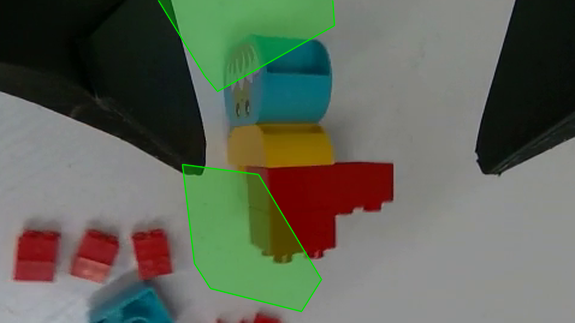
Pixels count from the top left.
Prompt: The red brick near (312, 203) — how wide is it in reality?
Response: Looks like 40 mm.

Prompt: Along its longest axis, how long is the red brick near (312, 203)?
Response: Around 62 mm, longest side.

